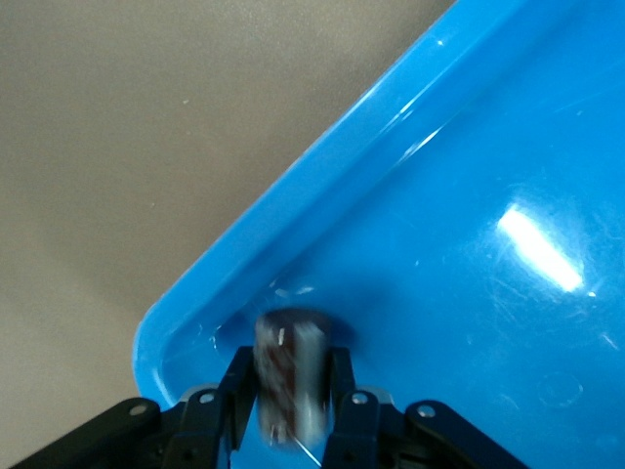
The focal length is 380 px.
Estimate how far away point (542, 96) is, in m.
0.13
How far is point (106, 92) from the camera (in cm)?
17.1
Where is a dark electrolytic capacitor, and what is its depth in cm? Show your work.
Position in the image: (291, 357)
Edges: (288, 443), (292, 308)
Size in the image = √((292 - 288)² + (443 - 308)²) = 135 px
Real size ≈ 4.9 cm
Distance = focal length · real size / size in the image = 380 · 4.9 / 135 = 13.8 cm
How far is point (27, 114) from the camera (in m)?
0.18
